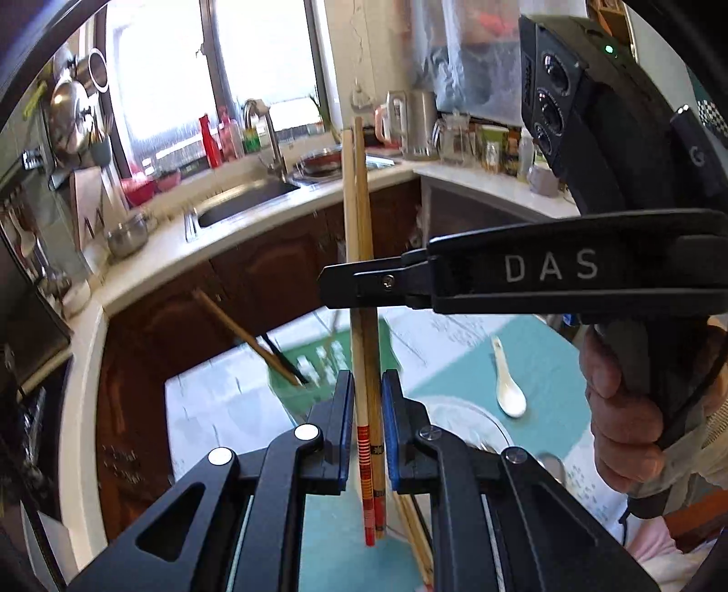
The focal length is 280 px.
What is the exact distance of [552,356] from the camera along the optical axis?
365 mm

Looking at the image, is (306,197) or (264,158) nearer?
(306,197)

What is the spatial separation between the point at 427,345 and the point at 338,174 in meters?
0.74

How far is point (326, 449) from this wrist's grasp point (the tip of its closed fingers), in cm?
5.4

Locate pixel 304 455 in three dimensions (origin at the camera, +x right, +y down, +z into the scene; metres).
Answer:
(-0.017, 0.043, 0.074)

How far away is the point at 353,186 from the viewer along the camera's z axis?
0.12 m

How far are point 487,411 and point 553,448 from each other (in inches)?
4.29

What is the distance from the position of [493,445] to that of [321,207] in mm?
711

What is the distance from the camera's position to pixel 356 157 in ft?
0.39

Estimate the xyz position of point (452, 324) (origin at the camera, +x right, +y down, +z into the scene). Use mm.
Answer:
(149, 27, 448)

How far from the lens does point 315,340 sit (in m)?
0.28

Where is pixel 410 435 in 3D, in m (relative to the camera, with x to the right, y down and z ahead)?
(0.015, 0.041, 0.083)

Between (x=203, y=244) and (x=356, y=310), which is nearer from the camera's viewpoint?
(x=356, y=310)

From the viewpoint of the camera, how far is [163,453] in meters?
0.48

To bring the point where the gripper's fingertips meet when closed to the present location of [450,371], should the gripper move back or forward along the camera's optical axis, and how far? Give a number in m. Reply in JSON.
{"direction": "forward", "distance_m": 0.249}

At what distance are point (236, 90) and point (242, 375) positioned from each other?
129.2 centimetres

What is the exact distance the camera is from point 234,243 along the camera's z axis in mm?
658

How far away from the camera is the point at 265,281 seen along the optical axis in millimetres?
769

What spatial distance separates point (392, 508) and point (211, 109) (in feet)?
4.95

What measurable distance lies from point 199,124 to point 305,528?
4.813 feet

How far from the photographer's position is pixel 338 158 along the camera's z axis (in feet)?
2.93

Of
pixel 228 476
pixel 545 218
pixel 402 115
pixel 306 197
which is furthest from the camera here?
pixel 402 115

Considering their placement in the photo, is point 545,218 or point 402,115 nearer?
point 545,218

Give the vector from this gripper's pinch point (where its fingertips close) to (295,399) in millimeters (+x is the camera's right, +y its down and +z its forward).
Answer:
(-59, 45, 102)

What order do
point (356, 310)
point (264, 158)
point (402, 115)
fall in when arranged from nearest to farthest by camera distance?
point (356, 310) < point (402, 115) < point (264, 158)

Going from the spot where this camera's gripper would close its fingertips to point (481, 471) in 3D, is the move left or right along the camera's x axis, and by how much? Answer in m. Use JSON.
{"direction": "right", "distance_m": 0.035}

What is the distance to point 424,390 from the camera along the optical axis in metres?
0.36
